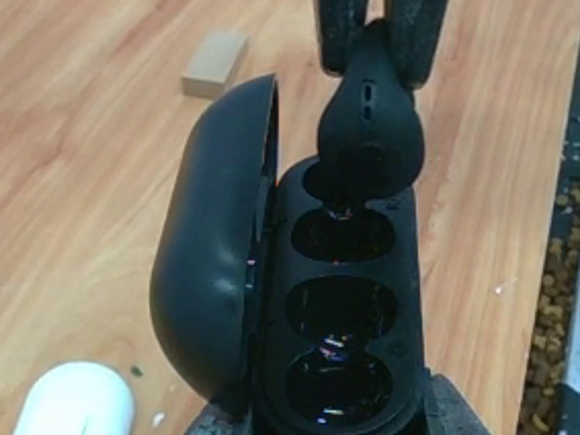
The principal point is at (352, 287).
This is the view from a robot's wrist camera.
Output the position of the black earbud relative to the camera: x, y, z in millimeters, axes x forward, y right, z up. 124, 3, 22
